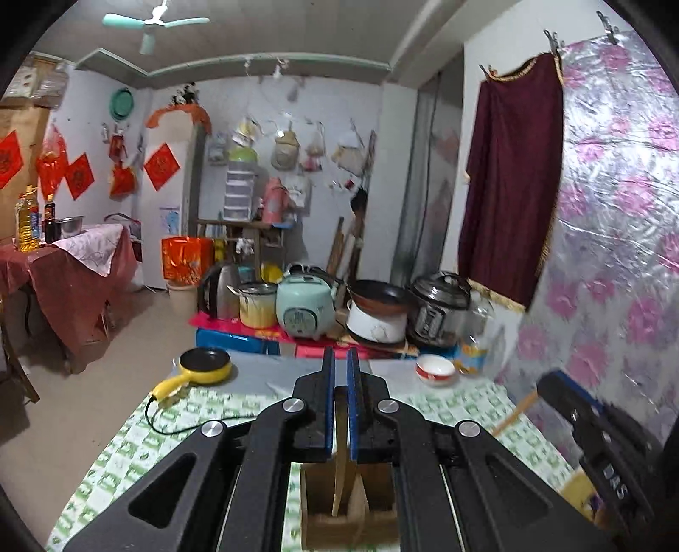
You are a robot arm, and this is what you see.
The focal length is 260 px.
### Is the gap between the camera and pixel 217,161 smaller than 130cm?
No.

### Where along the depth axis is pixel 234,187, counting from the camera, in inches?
73.2

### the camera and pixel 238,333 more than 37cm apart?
Yes.

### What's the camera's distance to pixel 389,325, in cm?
89.3

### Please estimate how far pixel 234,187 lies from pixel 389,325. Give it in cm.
169.3

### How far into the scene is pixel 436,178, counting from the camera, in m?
2.134

